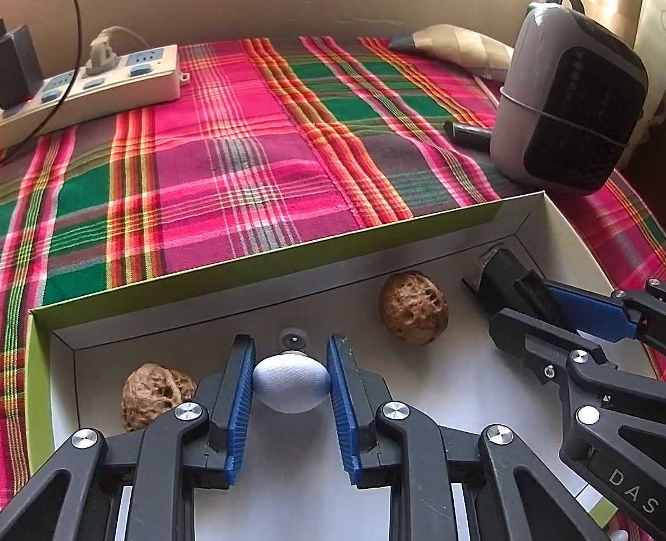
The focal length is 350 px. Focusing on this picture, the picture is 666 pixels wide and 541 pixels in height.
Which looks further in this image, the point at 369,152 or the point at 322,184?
the point at 369,152

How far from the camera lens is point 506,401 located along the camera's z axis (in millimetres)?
130

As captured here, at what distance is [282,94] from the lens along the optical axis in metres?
0.247

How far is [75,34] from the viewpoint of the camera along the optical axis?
0.849ft

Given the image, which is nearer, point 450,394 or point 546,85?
point 450,394

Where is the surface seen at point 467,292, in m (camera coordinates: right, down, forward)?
(0.065, 0.011, 0.157)

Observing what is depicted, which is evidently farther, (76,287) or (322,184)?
(322,184)

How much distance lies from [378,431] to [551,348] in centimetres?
7.8

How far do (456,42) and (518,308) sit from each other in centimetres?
33.7

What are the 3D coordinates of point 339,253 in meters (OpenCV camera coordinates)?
(0.002, -0.006, 0.128)

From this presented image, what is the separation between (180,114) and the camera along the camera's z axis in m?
0.213

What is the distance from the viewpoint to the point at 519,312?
13.3 centimetres

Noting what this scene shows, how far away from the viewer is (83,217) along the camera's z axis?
0.495 feet

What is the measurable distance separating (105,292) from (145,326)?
0.026 metres

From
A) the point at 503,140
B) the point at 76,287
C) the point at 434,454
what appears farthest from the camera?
the point at 503,140

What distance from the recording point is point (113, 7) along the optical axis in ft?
0.851

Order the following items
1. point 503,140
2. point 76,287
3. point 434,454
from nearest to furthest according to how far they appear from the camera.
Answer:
1. point 434,454
2. point 76,287
3. point 503,140

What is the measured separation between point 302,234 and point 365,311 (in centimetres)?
4.9

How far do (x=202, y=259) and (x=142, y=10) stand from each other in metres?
0.374

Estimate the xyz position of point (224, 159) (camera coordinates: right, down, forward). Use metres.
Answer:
(-0.062, -0.065, 0.186)

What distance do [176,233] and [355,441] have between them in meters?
0.127

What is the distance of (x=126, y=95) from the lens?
20.4 centimetres

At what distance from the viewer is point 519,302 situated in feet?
0.439
